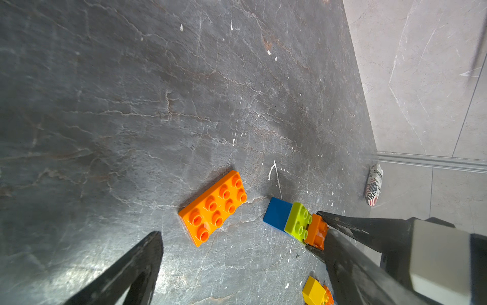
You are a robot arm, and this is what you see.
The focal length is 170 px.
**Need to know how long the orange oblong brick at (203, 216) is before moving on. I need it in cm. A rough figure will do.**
6

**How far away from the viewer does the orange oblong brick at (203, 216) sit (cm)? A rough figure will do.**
14

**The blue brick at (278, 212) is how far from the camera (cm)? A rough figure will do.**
21

